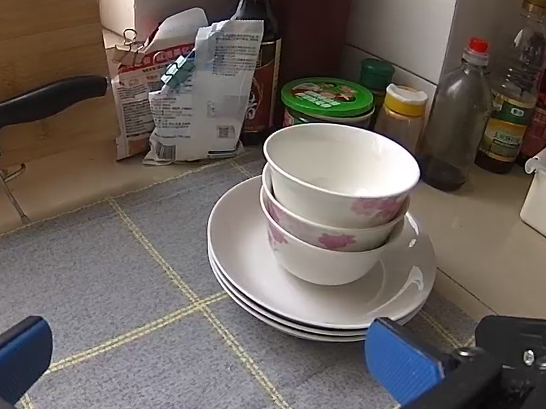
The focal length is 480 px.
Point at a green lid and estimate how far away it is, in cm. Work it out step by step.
Position in the image: (317, 95)
Endpoints: (280, 94), (373, 100)
Apparent size = sqrt((373 - 280)^2 + (100 - 94)^2) = 93 px
Actual size: about 10.2 cm
Distance = focal length * actual size / apparent size = 480 * 10.2 / 93 = 52.6 cm
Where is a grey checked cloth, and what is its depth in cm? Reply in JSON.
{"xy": [158, 364], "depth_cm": 32.0}
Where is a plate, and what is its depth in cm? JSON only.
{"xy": [396, 287], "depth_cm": 34.9}
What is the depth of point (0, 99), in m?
0.402
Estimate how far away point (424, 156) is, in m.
0.512
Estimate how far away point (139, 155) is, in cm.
54.1
